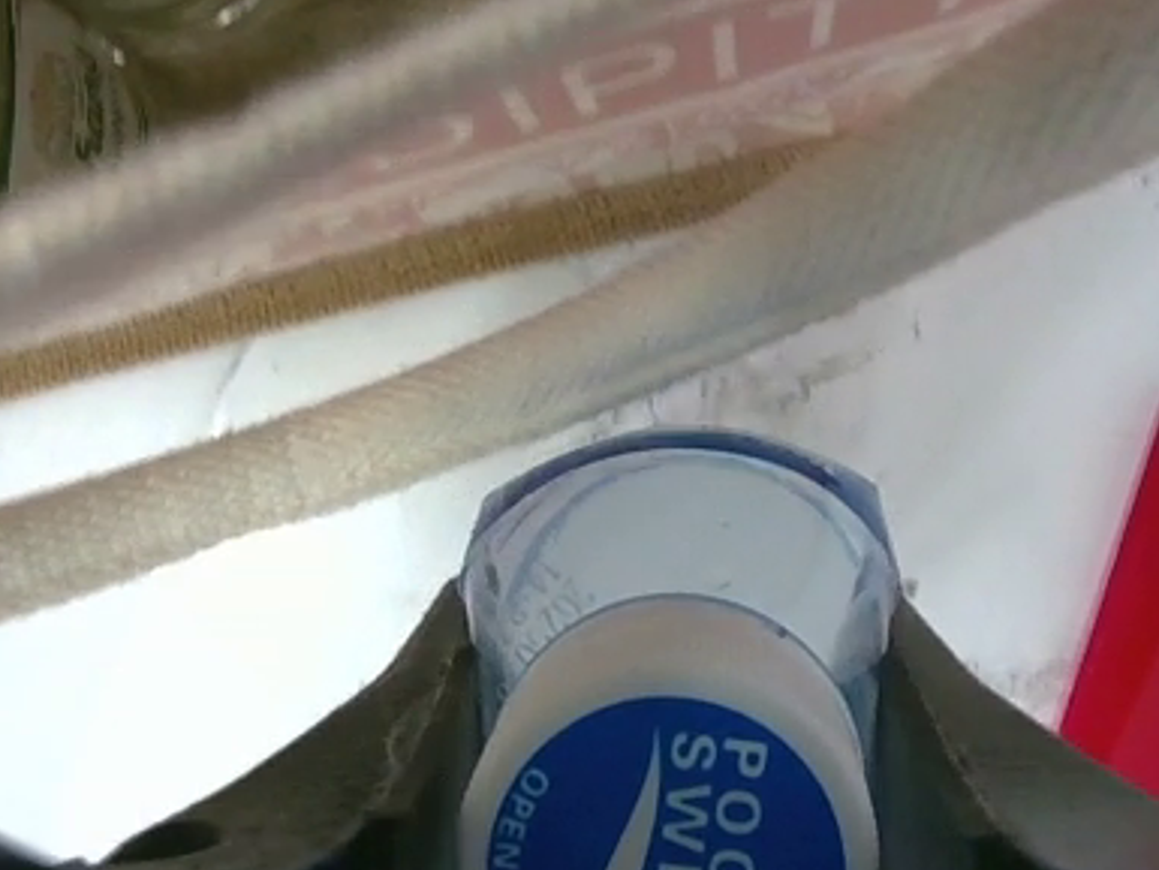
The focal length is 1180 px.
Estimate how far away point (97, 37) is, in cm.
25.1
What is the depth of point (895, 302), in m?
0.29
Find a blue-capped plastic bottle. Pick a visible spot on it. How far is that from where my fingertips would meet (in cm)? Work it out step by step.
Where the fingertips would meet: pixel (693, 613), depth ≈ 14.9 cm
Blue-capped plastic bottle: pixel (663, 717), depth ≈ 8.4 cm
Ahead = object depth - fingertip depth = 8.4 - 14.9 = -6.5 cm
Right of the fingertips ≈ -0.1 cm
Down from the fingertips ≈ -0.2 cm
Distance = sqrt(ahead^2 + right^2 + down^2) = sqrt((-6.5)^2 + (-0.1)^2 + (-0.2)^2) = 6.5 cm
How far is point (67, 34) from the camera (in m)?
0.23
